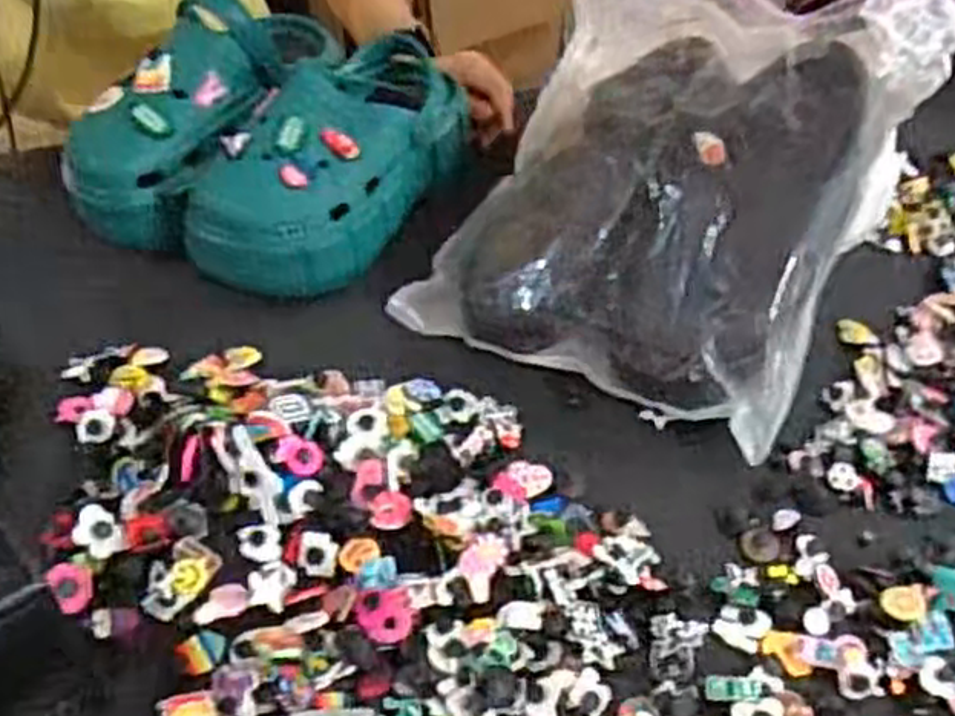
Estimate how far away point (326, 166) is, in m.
0.739
